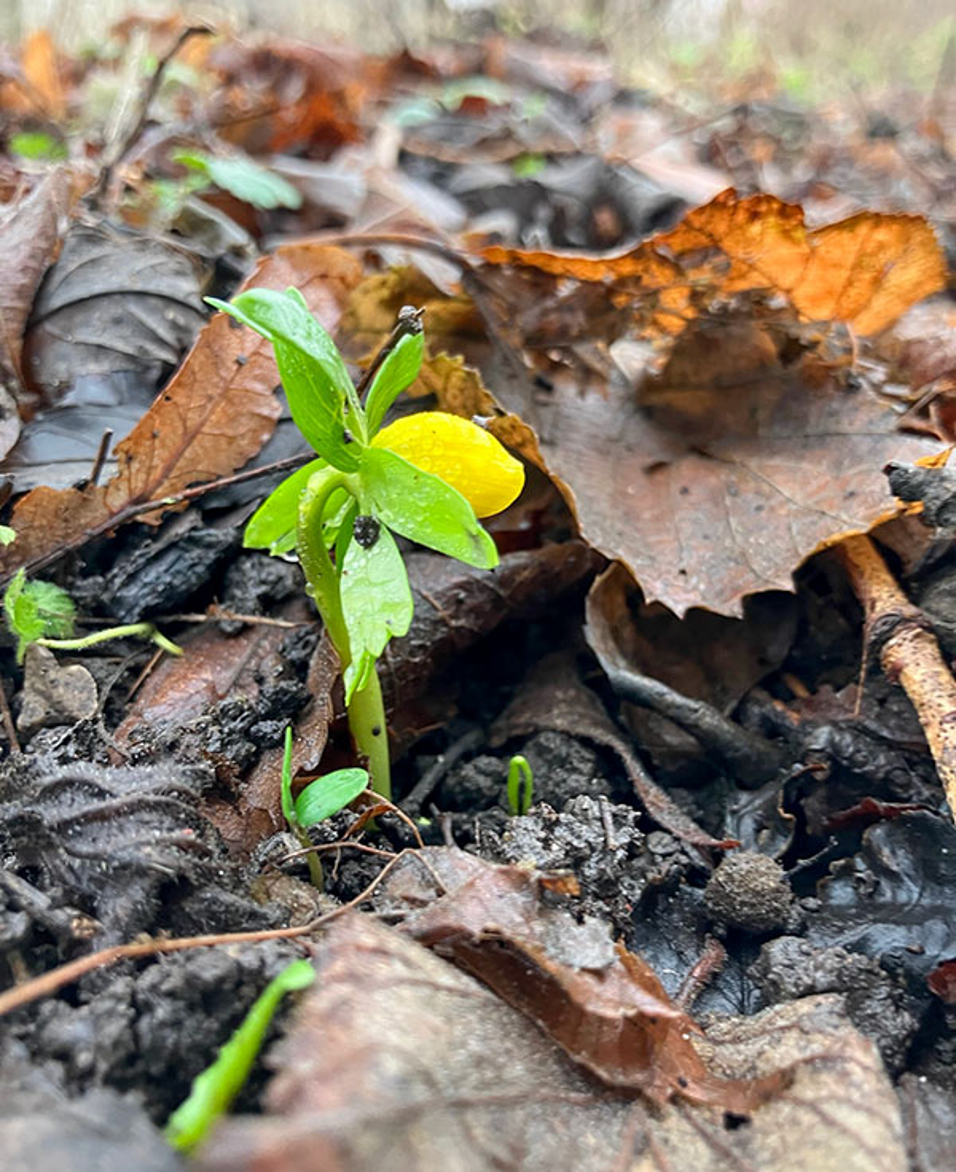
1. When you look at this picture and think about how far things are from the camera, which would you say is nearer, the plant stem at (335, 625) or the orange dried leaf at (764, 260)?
plant stem
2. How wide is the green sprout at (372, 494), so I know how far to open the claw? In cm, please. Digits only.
2.8
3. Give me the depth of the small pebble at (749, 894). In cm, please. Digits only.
13.9
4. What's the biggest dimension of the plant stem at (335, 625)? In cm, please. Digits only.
3.6
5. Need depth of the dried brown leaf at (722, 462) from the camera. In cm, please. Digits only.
17.8
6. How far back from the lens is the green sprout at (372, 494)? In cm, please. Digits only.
13.4
